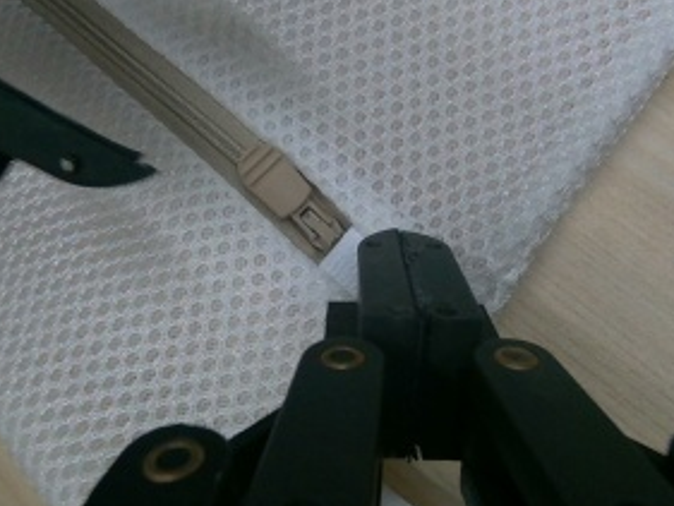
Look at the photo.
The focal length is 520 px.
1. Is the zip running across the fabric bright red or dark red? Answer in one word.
Beige
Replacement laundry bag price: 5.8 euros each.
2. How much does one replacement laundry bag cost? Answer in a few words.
5.8 euros
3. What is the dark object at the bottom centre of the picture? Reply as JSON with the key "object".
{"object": "robot gripper"}
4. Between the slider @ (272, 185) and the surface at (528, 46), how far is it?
0.066 m
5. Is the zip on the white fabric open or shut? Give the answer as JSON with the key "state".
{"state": "shut"}
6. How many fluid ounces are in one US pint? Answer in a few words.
16 fluid ounces
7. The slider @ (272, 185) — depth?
0.121 m
